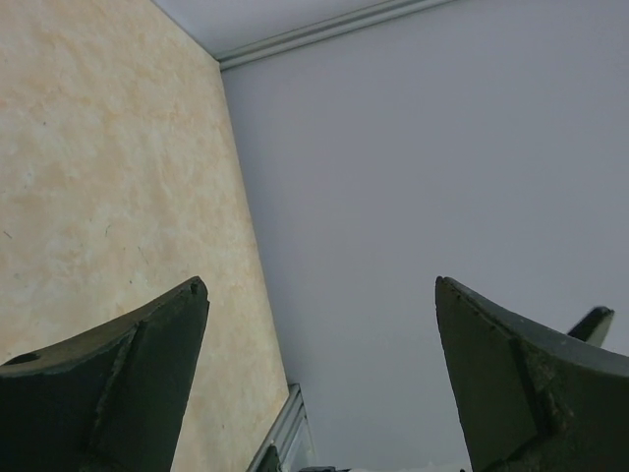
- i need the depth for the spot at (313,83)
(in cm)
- I'd estimate 81.2 centimetres.
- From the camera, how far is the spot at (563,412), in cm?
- 6.8 centimetres or so.
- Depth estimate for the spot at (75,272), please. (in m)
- It's roughly 0.332 metres from the lens.
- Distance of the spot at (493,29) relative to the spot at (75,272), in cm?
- That's roughly 81.8 centimetres.
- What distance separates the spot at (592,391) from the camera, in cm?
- About 6.1 centimetres.
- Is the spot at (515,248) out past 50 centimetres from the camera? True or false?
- true
